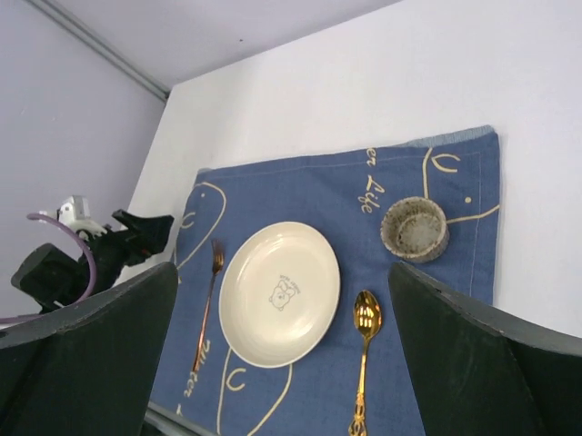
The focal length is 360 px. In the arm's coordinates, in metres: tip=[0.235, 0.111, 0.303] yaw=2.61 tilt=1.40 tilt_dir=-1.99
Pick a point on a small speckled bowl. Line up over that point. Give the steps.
Small speckled bowl: at (413, 231)
Going straight down, the gripper lands at: (441, 352)
Gap right in the picture: about -0.004 m
Gap up in the picture: about 0.138 m
Picture right, in the arm's axes = (cos(yaw), sin(yaw)) = (cos(2.61), sin(2.61)) = (-0.862, 0.507)
Picture up, in the arm's axes = (-sin(yaw), cos(yaw)) = (-0.507, -0.862)
Move = gap right * picture right + gap up * picture up = -0.004 * (-0.862, 0.507) + 0.138 * (-0.507, -0.862) = (-0.067, -0.121) m
Goal = tip + move = (0.235, 0.111) + (-0.067, -0.121) = (0.168, -0.010) m
Length of the move = sqrt((-0.067)^2 + (-0.121)^2) = 0.138 m
Lined up already (within 0.02 m)? 0.138 >= 0.02, so no
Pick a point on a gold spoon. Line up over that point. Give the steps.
Gold spoon: at (366, 308)
Going straight down, the gripper lands at: (441, 352)
Gap right in the picture: about -0.070 m
Gap up in the picture: about 0.053 m
Picture right, in the arm's axes = (cos(yaw), sin(yaw)) = (cos(2.61), sin(2.61)) = (-0.862, 0.507)
Picture up, in the arm's axes = (-sin(yaw), cos(yaw)) = (-0.507, -0.862)
Move = gap right * picture right + gap up * picture up = -0.070 * (-0.862, 0.507) + 0.053 * (-0.507, -0.862) = (0.033, -0.081) m
Goal = tip + move = (0.235, 0.111) + (0.033, -0.081) = (0.268, 0.030) m
Length of the move = sqrt(0.033^2 + (-0.081)^2) = 0.087 m
Lined up already (within 0.02 m)? 0.087 >= 0.02, so no
